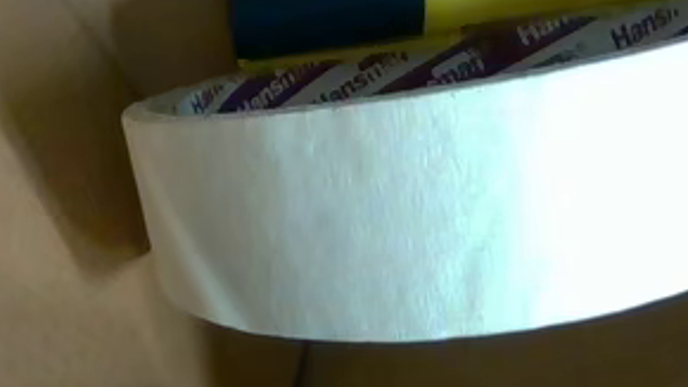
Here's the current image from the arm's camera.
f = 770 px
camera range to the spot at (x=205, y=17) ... 148 mm
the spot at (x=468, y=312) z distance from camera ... 81 mm
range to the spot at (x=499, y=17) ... 134 mm
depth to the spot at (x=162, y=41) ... 148 mm
